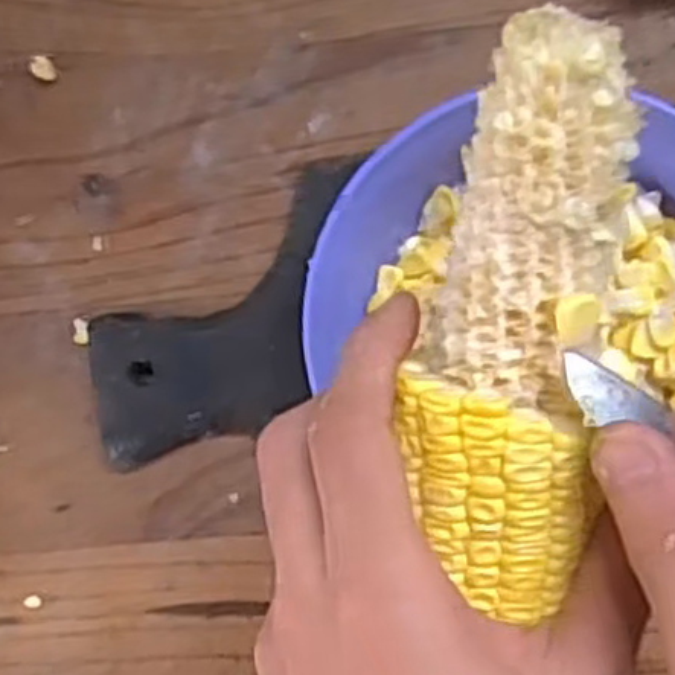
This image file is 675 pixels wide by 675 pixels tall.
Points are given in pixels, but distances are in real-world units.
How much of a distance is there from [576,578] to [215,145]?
0.713 feet

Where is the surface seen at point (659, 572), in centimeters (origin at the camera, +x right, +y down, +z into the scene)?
(6.4, 4.7, 22.0)

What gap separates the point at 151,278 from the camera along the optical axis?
40.1 cm

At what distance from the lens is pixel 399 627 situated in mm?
228

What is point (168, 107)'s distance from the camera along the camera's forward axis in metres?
0.412

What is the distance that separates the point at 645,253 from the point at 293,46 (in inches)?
5.84

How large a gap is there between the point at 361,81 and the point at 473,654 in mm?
229

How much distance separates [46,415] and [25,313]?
0.125 ft

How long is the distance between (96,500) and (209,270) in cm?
9.2

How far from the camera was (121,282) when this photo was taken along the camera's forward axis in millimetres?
403

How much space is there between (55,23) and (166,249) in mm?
95

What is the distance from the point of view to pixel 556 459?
0.799ft

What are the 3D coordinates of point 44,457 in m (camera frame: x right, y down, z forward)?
(-0.106, 0.044, 0.405)

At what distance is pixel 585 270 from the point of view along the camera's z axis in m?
0.241

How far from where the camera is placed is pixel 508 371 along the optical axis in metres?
0.247

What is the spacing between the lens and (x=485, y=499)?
0.247 metres

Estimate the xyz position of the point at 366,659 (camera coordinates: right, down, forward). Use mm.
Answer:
(6, 67, 230)

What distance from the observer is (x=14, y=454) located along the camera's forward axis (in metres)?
0.406
